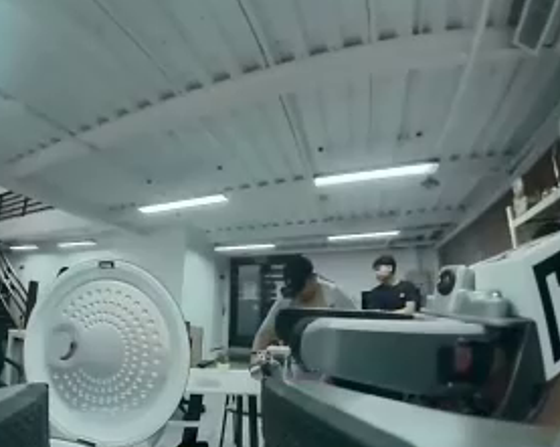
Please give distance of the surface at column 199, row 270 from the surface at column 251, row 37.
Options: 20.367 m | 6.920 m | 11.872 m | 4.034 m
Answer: 4.034 m
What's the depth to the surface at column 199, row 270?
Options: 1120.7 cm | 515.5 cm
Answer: 515.5 cm
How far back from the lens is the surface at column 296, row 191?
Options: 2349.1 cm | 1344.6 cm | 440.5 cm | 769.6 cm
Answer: 440.5 cm
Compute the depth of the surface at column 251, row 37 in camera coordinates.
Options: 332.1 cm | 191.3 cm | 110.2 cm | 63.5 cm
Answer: 191.3 cm
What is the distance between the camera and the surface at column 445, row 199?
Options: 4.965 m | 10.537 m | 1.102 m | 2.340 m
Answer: 4.965 m
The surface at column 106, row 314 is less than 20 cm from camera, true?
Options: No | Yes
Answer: No
